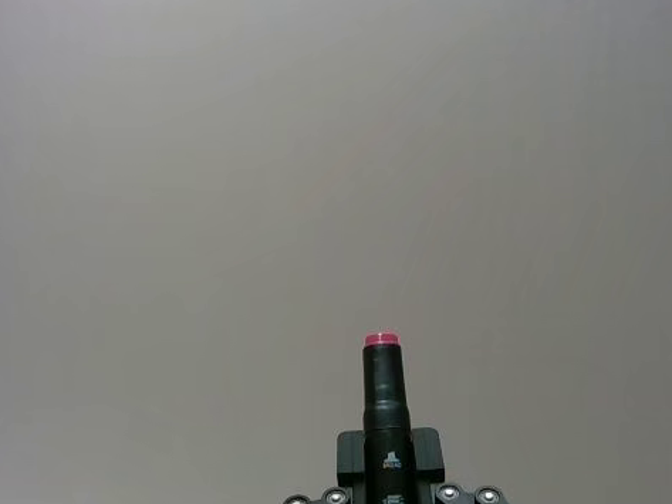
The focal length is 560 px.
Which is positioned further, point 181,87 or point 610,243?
point 181,87

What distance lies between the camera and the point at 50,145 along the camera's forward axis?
1.784ft

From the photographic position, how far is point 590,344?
0.33 metres

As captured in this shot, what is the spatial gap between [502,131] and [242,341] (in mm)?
251

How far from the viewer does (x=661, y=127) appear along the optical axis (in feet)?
1.03

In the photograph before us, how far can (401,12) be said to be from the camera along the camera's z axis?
388 millimetres

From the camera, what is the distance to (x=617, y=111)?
325 millimetres

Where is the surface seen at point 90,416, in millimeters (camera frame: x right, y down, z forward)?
(-226, 152, 522)

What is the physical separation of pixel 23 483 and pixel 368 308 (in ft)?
1.38

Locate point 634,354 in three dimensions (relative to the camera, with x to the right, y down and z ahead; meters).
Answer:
(0.176, 0.060, 0.315)

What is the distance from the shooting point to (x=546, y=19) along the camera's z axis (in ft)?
1.13

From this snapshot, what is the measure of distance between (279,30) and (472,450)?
0.34 m

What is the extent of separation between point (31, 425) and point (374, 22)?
491 millimetres

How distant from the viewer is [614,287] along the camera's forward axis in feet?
1.06

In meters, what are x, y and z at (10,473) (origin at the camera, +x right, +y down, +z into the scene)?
(-0.329, 0.225, 0.574)

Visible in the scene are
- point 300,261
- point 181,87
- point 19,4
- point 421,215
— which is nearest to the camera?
point 421,215

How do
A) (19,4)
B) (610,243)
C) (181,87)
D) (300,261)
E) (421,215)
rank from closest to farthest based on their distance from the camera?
(610,243) → (421,215) → (300,261) → (181,87) → (19,4)

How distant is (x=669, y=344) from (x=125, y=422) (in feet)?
1.44

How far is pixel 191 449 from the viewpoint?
46.9 centimetres

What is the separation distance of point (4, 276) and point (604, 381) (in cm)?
55.7

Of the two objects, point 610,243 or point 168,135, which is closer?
point 610,243

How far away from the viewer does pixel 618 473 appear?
0.32 m

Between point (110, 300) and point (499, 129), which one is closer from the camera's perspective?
point (499, 129)
